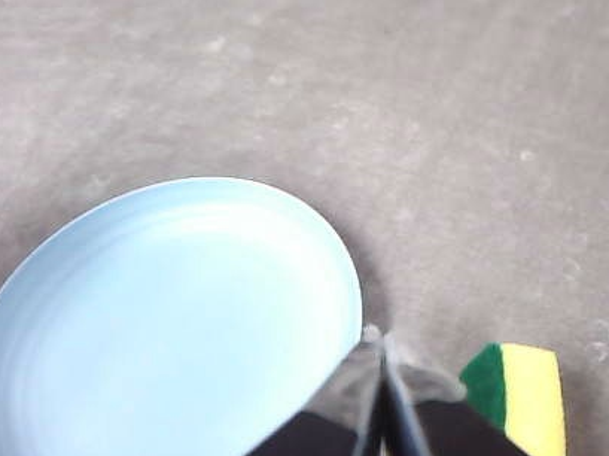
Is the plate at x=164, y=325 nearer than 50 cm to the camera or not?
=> yes
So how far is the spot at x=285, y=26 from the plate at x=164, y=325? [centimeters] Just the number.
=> 25.7
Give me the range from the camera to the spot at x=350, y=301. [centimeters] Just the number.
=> 33.4
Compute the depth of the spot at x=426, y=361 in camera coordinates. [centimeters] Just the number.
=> 33.0
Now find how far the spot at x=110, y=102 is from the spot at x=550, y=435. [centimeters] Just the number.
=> 37.8
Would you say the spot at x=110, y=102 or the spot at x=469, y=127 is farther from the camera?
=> spot at x=110, y=102
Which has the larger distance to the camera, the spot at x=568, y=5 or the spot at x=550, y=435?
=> spot at x=568, y=5
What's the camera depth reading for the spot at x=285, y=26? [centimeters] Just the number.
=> 51.1
